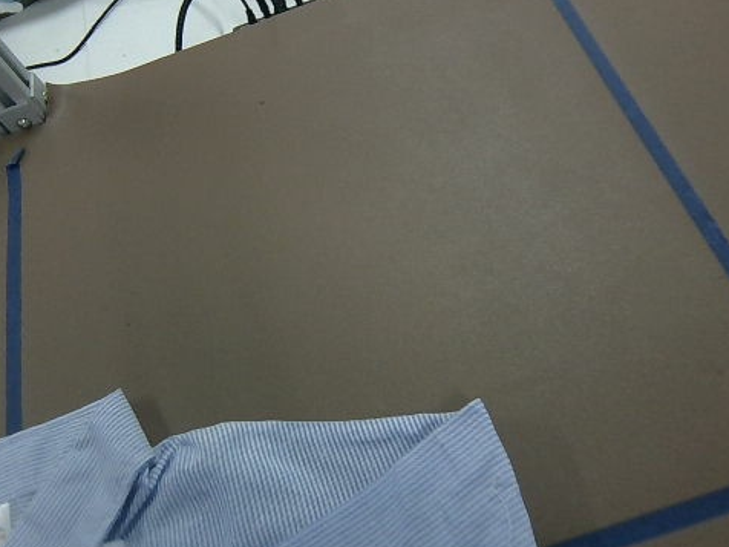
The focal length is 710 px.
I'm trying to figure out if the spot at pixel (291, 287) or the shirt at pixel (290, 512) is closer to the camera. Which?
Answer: shirt at pixel (290, 512)
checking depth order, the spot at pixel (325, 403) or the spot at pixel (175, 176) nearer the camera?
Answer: spot at pixel (325, 403)
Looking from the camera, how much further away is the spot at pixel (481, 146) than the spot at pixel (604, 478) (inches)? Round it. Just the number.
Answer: 4
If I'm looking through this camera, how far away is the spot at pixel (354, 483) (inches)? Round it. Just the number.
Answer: 13
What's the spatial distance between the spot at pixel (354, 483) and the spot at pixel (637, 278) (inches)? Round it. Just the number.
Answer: 7
